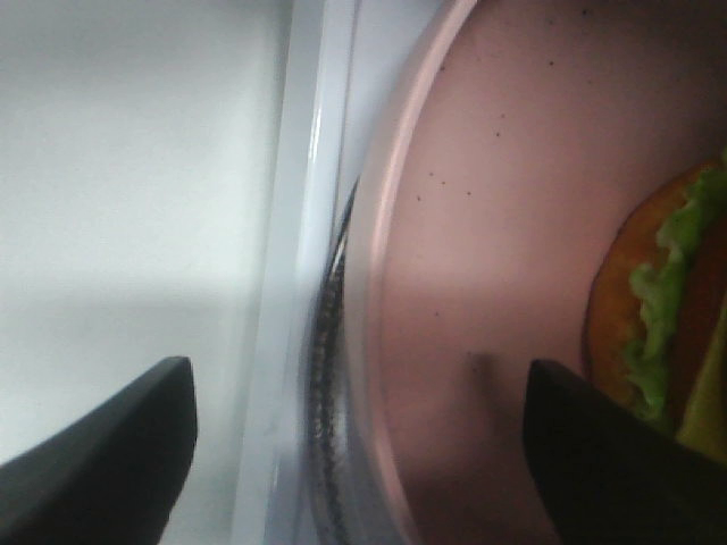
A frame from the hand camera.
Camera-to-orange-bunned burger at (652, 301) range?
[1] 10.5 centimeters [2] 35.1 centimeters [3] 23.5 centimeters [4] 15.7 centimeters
4
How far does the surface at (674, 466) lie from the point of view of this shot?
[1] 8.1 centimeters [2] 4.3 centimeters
1
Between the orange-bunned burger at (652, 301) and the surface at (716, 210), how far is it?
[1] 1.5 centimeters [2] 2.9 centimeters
2
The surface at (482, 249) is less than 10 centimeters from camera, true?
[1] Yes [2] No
2
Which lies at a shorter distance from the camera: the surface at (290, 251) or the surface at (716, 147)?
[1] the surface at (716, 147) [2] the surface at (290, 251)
2
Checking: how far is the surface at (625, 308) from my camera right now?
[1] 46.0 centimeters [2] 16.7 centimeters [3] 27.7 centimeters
2
